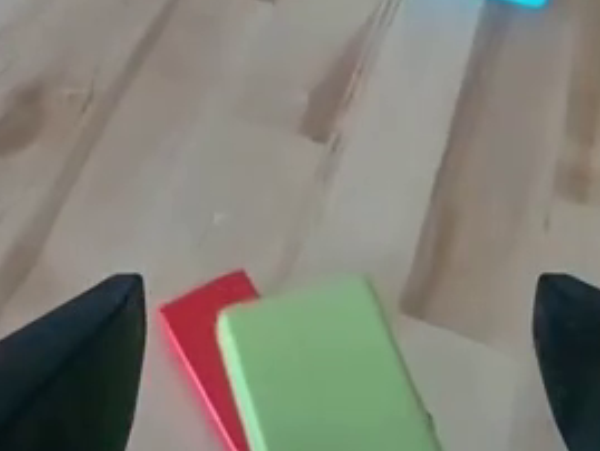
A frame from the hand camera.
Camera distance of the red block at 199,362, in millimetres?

219 millimetres.

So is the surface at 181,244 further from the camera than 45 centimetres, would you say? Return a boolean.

False

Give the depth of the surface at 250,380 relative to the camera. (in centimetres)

12.5 centimetres.

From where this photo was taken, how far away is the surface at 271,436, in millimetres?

121 millimetres.

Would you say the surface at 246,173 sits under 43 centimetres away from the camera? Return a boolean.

True

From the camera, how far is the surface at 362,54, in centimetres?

30.6 centimetres.

